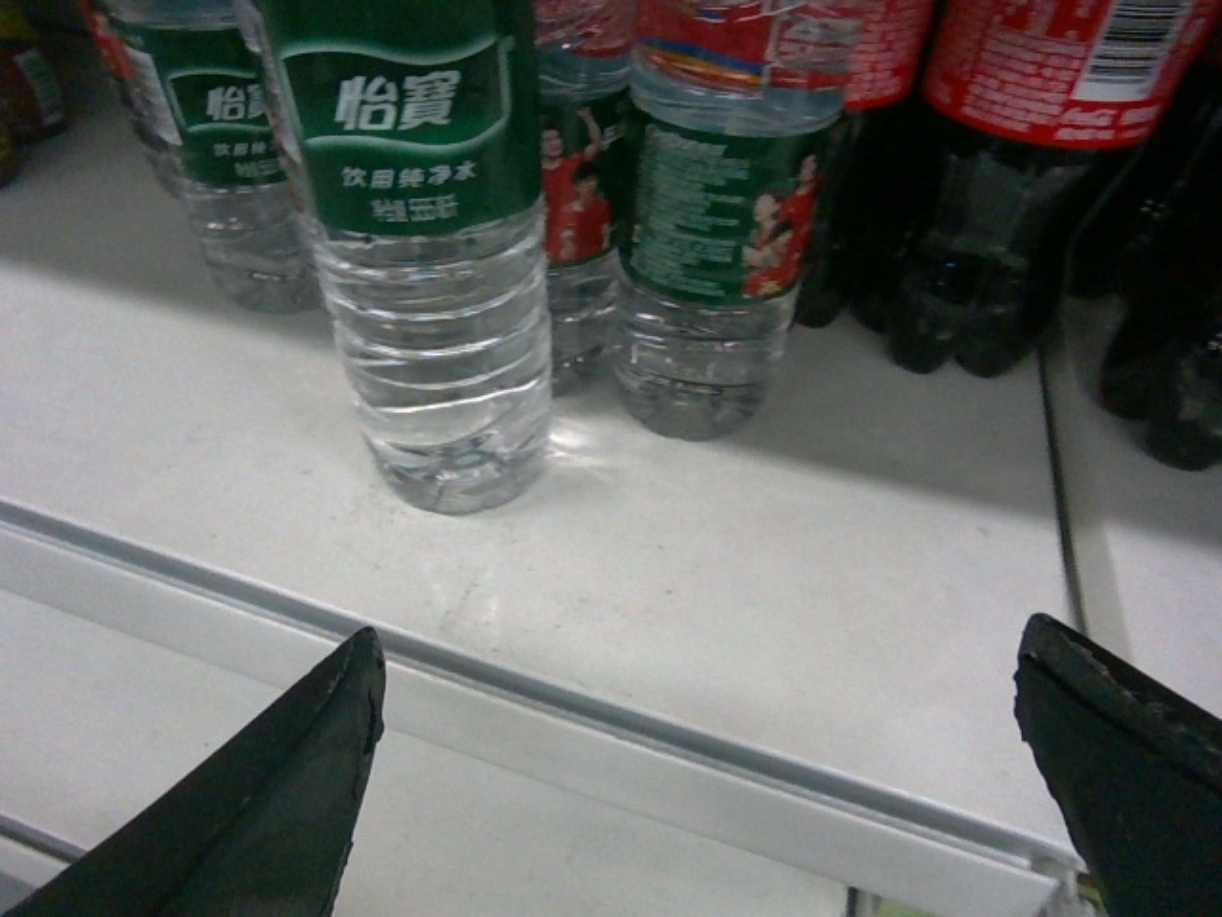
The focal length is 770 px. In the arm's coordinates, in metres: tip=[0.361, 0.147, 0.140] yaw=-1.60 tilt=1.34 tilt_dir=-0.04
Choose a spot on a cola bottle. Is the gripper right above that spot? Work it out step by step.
Cola bottle: at (1041, 94)
Spot straight below the gripper: below the image
Offset right in the image ≈ 0.115 m
Offset up in the image ≈ 0.194 m
Image right, in the arm's axes = (cos(yaw), sin(yaw)) = (cos(-1.60), sin(-1.60)) = (-0.029, -1.000)
Image up, in the arm's axes = (-sin(yaw), cos(yaw)) = (1.000, -0.029)
Move = offset right × image right + offset up × image up = 0.115 × (-0.029, -1.000) + 0.194 × (1.000, -0.029) = (0.191, -0.121) m
Target = tip + move = (0.361, 0.147) + (0.191, -0.121) = (0.552, 0.026) m
Length of the move = √(0.191² + (-0.121)²) = 0.226 m
Lined up (within 0.02 m)? 0.226 ≥ 0.02, so no
